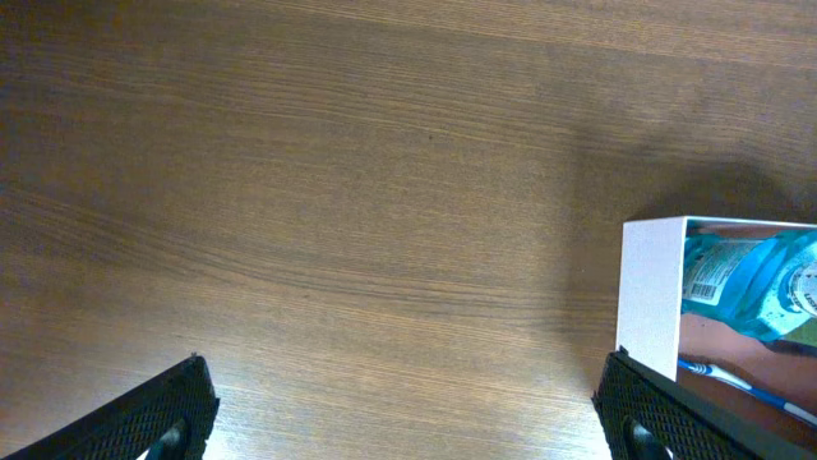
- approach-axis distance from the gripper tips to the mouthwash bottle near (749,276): 0.163m.
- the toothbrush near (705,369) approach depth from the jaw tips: 0.212m.
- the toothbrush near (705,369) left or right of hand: Right.
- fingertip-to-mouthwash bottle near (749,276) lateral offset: 0.227m to the right.
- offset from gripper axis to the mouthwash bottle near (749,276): 0.227m to the right, 0.075m down.
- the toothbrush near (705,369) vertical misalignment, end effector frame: 0.208m down.
